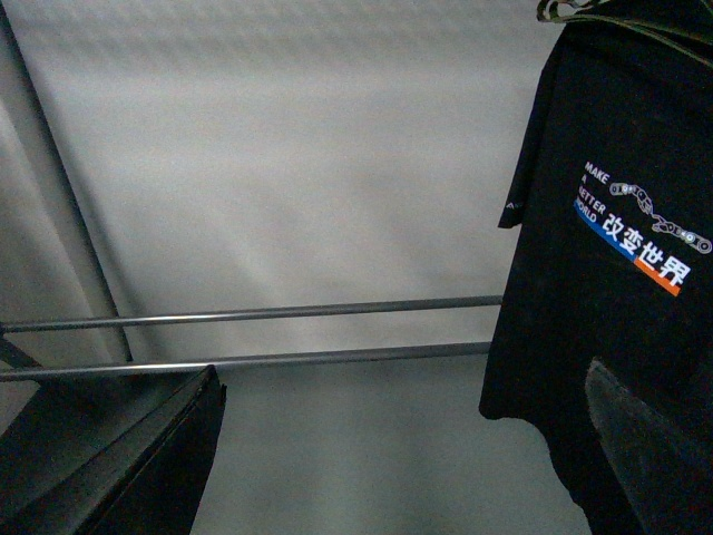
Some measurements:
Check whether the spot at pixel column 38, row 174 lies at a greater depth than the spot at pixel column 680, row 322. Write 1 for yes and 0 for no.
1
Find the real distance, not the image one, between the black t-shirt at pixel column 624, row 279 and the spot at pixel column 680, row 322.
3.8 inches.
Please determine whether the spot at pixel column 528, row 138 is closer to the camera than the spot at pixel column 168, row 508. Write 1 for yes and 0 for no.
0
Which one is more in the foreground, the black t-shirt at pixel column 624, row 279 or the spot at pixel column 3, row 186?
The black t-shirt at pixel column 624, row 279.
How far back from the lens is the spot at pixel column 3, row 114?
40.5 inches.
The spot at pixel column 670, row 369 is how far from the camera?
22.2 inches.
